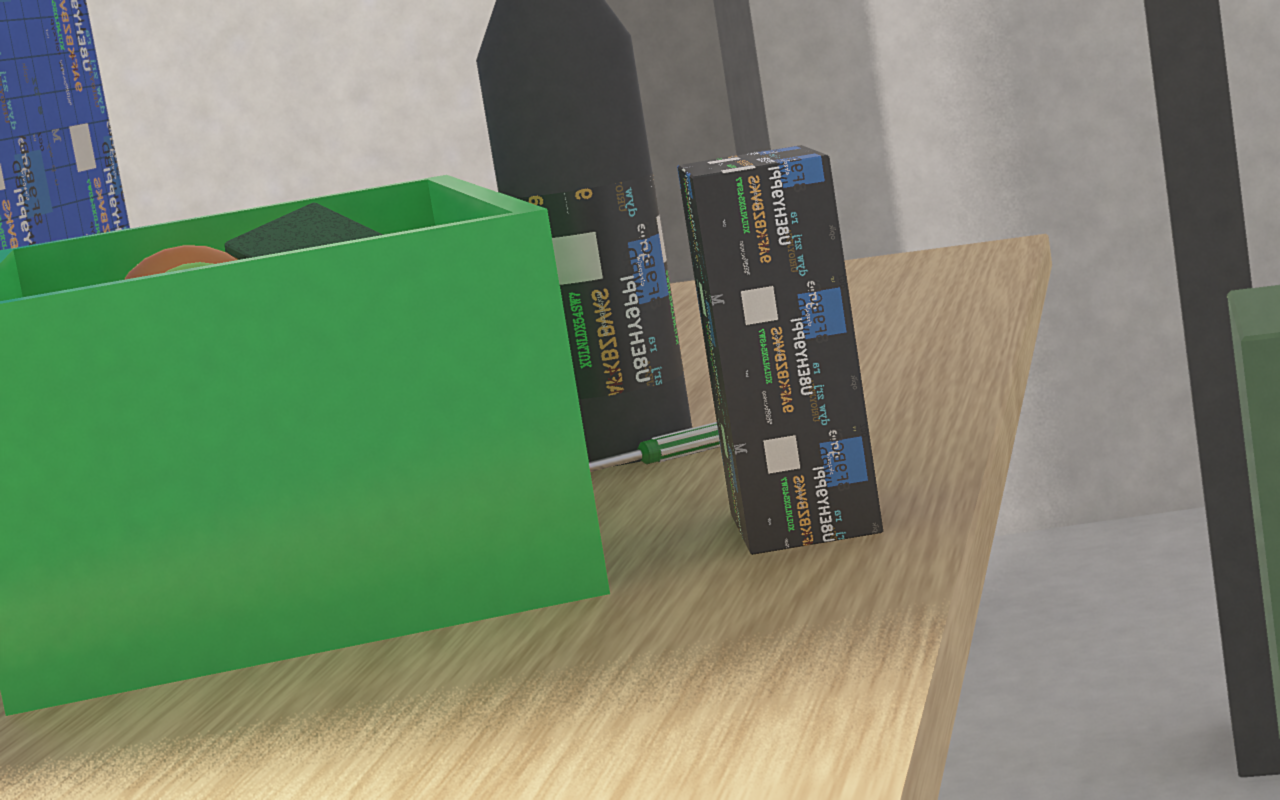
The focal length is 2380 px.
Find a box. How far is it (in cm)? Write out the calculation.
Pixel: (781, 347)
Opposite edges: (752, 153), (812, 544)
Size in pixels = √((812 − 752)² + (544 − 153)²) = 396 px
Real size ≈ 17.8 cm
Distance = focal length × real size / size in pixels = 2380 × 17.8 / 396 = 107.0 cm
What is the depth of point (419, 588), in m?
1.019
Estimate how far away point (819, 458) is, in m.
1.060
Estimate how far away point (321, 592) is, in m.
1.011
